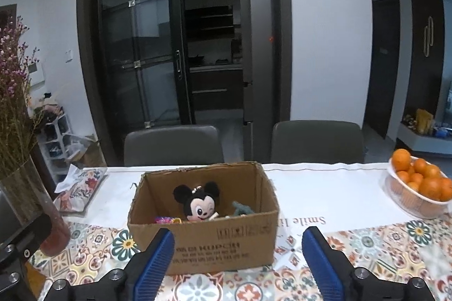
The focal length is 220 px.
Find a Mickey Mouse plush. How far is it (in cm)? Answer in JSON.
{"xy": [198, 201], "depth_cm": 40.4}
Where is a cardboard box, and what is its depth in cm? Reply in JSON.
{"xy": [221, 244], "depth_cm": 32.9}
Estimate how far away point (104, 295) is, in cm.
6.1
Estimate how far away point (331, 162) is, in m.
0.735
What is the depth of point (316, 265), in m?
0.095
